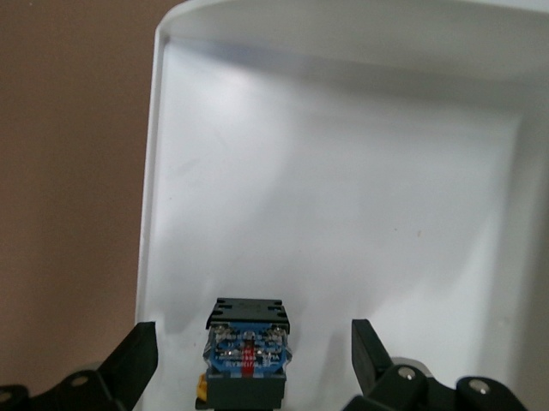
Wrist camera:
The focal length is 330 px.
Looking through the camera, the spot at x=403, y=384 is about 4 inches away.
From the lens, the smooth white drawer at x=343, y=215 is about 7 inches away.
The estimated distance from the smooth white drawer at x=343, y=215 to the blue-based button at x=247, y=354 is 3 inches.
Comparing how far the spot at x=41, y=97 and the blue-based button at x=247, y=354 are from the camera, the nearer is the blue-based button at x=247, y=354.
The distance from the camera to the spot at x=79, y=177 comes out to 9 inches.
